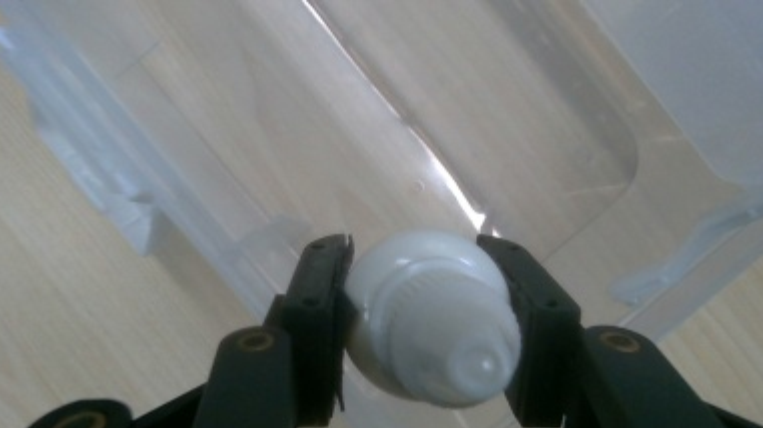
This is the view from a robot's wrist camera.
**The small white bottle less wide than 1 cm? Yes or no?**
no

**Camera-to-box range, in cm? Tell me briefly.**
Looks like 22.4 cm.

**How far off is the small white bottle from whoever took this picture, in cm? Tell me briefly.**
Looks like 6.8 cm.

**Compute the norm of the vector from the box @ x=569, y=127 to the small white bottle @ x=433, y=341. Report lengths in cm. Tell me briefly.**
Estimated: 19.6 cm.

